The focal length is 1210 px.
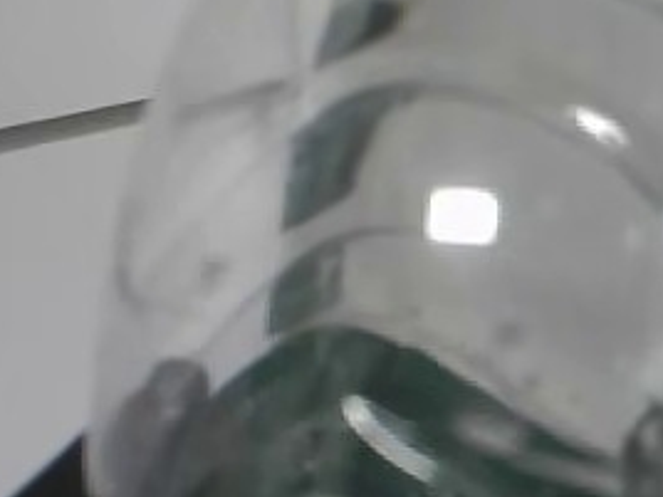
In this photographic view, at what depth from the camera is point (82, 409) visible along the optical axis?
428 millimetres

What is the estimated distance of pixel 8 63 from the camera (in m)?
0.376

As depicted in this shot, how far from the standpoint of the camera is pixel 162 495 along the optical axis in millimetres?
104

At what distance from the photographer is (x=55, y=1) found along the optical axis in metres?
0.378
